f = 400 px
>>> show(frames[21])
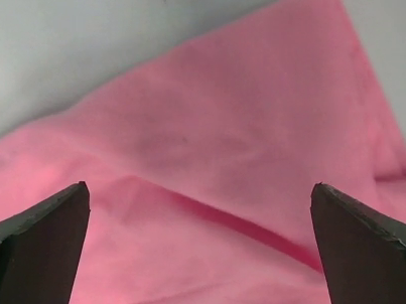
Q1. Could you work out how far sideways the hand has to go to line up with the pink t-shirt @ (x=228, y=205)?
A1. About 14 mm to the right.

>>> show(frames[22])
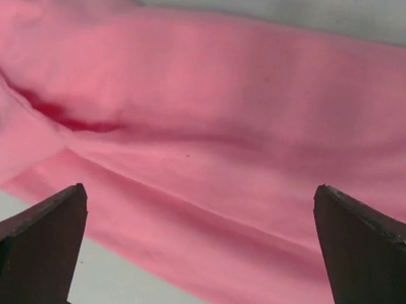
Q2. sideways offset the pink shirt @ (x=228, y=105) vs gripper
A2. It's 18 mm to the right.

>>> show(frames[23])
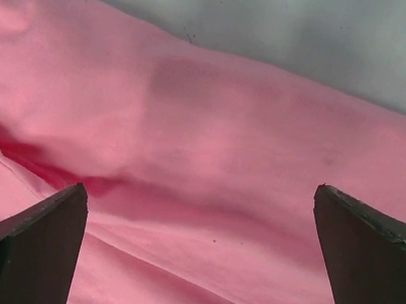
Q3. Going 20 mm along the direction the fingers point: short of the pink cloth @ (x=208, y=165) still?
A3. yes

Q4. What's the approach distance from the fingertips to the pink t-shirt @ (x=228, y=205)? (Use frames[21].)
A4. Around 23 mm forward.

